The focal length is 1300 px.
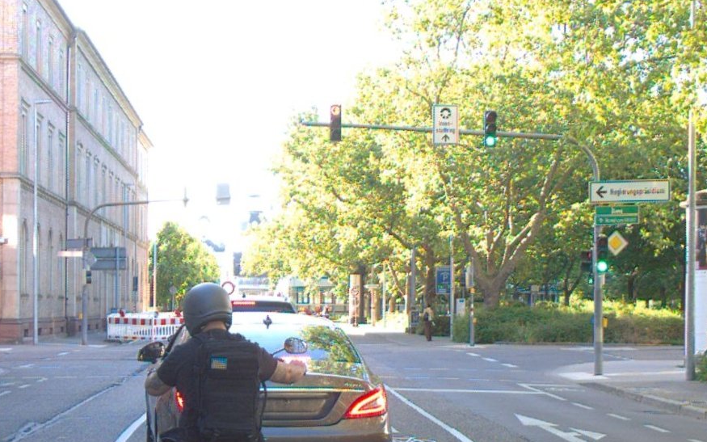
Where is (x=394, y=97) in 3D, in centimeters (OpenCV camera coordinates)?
(165, -477, 5366)

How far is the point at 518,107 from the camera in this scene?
49864 mm

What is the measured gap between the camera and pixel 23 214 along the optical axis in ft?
160

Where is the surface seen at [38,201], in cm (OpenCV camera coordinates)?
(-1173, -69, 4814)

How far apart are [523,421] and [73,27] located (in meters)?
45.1

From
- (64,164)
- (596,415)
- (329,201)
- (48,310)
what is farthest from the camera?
(329,201)

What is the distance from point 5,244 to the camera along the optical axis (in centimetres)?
4751

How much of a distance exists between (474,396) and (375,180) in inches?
1841

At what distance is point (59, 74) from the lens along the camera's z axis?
5799 cm

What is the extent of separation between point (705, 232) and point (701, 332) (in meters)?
2.35

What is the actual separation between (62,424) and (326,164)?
58.3 meters

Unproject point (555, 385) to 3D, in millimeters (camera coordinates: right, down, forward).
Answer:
(4100, 3194, 26619)

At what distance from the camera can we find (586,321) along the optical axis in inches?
2071

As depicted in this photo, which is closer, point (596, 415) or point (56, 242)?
point (596, 415)

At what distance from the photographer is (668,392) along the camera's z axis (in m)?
23.7

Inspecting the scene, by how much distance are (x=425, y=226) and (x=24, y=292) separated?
84.8 ft

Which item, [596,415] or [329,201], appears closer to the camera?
[596,415]

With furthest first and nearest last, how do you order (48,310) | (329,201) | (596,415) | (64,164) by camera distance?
(329,201) > (64,164) > (48,310) > (596,415)

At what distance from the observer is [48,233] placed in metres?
54.8

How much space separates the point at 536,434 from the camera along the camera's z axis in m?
16.0

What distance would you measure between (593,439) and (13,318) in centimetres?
3519

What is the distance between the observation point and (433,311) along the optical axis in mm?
62998
